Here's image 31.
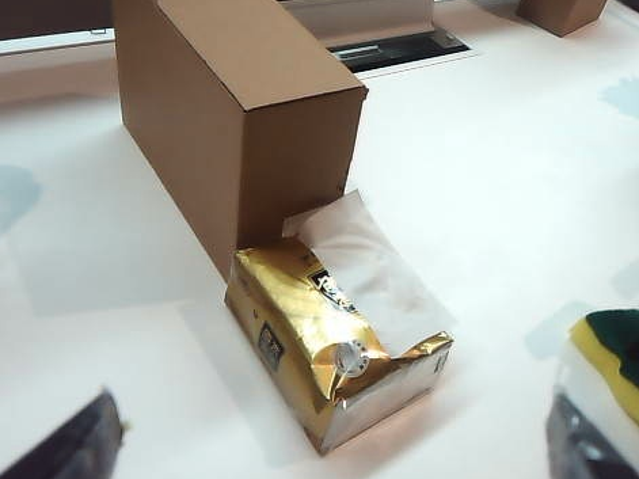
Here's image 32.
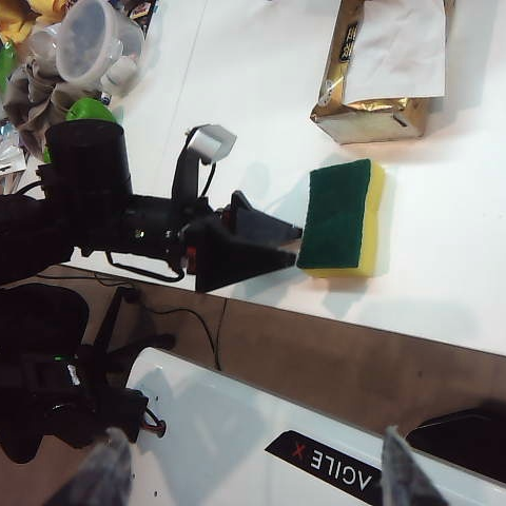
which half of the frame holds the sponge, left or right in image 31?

Right

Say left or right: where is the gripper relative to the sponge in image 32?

Left

